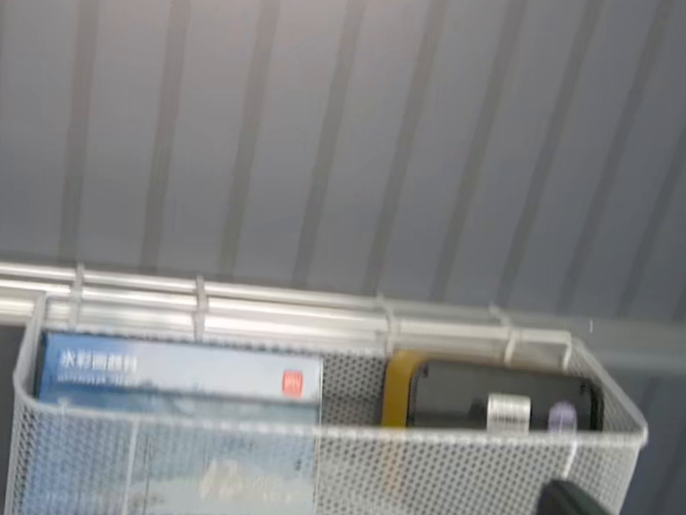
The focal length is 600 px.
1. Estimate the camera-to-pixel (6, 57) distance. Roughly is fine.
~335mm
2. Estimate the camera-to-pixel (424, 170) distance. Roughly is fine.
~453mm
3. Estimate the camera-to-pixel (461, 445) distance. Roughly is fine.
~414mm
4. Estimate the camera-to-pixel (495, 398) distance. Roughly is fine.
~450mm
